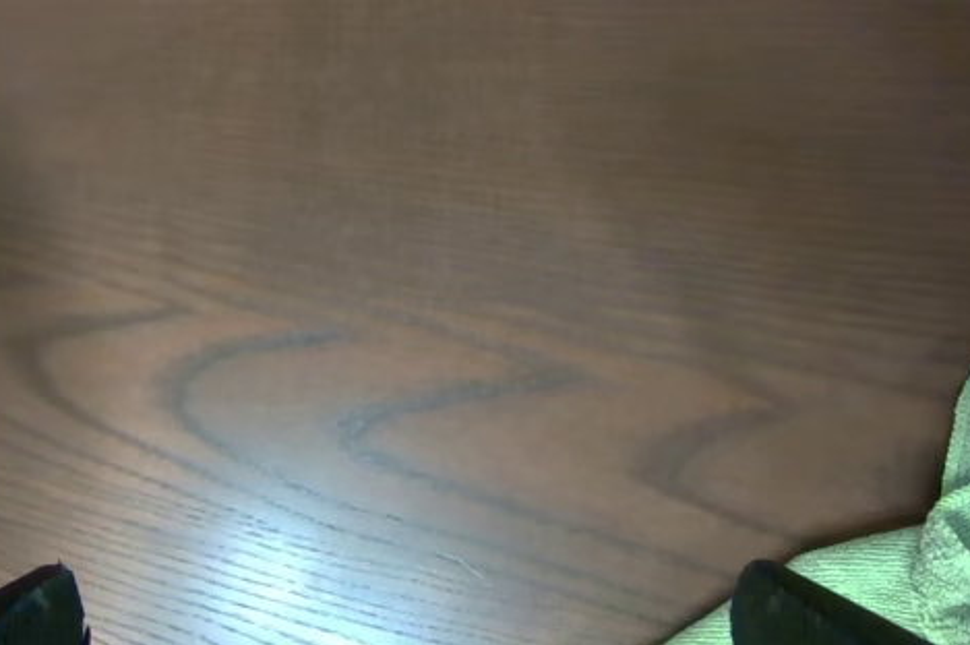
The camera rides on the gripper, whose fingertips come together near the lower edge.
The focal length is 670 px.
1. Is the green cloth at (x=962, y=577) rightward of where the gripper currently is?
yes
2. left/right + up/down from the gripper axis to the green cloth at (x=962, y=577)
19.7 cm to the right and 9.2 cm down
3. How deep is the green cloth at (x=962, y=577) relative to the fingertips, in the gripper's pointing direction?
11.1 cm
